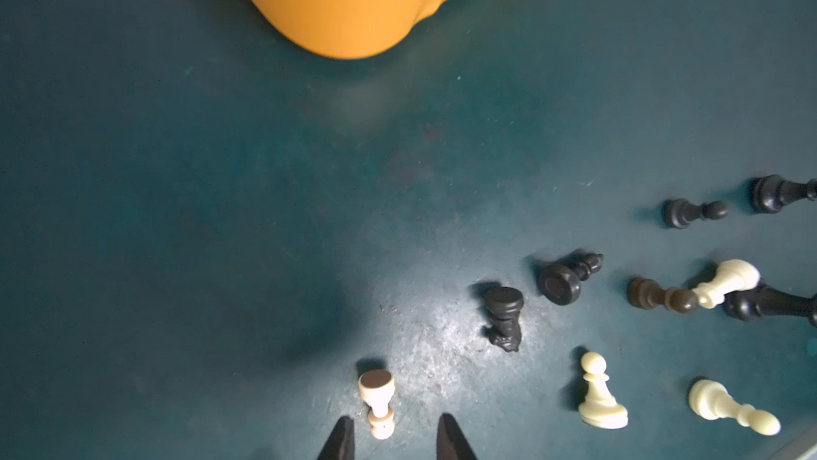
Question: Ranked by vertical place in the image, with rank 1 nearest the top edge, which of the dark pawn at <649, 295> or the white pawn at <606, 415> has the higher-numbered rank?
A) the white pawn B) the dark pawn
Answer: A

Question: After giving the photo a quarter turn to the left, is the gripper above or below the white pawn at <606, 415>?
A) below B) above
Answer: A

